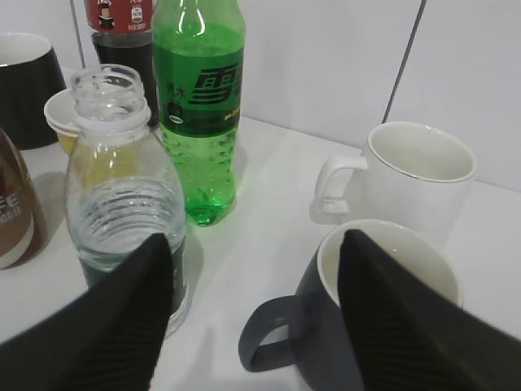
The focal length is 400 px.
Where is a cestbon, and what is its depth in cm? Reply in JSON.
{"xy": [122, 204], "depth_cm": 18.9}
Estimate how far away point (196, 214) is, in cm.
32.7
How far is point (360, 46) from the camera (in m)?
0.390
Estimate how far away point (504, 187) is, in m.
0.410
